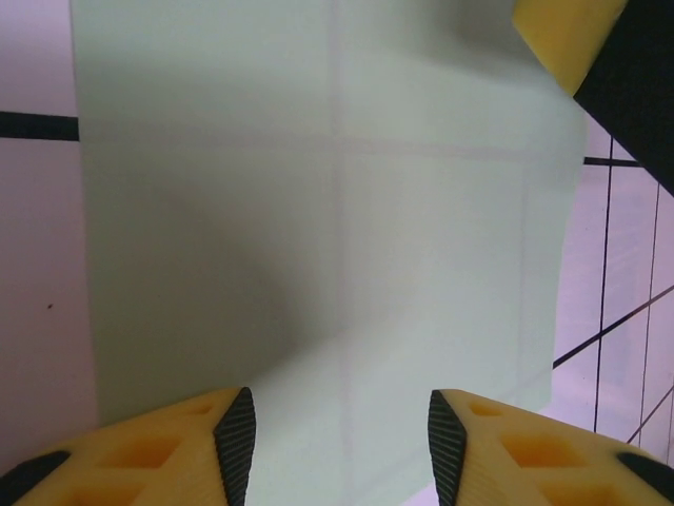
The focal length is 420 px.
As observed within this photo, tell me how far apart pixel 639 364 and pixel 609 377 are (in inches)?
2.64

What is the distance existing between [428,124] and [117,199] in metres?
0.09

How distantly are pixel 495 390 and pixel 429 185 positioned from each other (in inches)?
3.72

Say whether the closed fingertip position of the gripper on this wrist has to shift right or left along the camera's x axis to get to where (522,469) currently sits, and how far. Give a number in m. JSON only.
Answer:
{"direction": "right", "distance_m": 0.026}

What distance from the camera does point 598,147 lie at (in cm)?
21.7

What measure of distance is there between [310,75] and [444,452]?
0.09 meters

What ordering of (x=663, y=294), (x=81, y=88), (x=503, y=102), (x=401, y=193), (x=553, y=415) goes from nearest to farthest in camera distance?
(x=81, y=88), (x=401, y=193), (x=503, y=102), (x=553, y=415), (x=663, y=294)

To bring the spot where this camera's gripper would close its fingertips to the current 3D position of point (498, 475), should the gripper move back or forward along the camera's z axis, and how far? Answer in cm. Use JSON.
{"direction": "back", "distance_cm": 3.6}

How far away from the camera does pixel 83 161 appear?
0.235 feet

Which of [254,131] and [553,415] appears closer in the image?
[254,131]

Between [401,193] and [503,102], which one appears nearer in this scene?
[401,193]

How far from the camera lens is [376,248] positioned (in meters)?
0.12

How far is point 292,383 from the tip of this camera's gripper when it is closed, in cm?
1.6

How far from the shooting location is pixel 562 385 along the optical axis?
216 mm

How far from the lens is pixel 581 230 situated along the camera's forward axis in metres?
0.21

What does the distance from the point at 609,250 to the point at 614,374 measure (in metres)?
0.09

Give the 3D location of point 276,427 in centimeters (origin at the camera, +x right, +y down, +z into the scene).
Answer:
(-1.4, 4.2, 10.2)

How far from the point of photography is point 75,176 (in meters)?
0.07

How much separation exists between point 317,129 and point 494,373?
0.12 metres

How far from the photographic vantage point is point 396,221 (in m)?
0.12

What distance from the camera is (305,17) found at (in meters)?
0.10

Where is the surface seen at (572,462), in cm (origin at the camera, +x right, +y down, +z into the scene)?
(3.7, 3.2, 6.4)

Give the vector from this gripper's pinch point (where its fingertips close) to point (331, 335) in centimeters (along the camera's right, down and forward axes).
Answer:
(-0.2, -1.3, 1.7)

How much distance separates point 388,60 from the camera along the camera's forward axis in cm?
11.5

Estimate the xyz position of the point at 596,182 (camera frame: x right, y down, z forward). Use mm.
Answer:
(140, -39, 220)

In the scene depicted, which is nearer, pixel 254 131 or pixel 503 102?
pixel 254 131

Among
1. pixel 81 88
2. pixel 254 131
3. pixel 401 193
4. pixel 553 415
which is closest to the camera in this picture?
pixel 81 88
